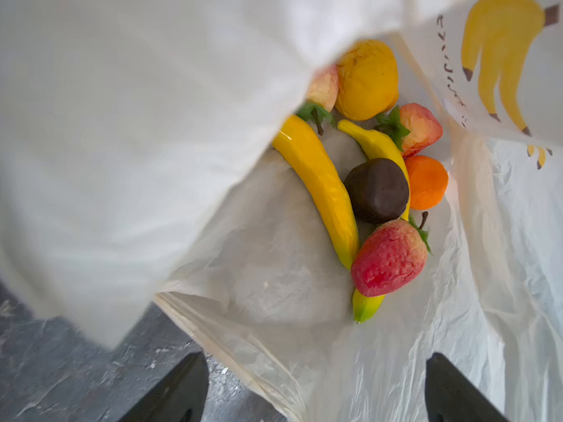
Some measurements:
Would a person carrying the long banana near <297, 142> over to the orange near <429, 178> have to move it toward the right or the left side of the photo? right
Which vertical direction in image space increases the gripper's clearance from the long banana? down
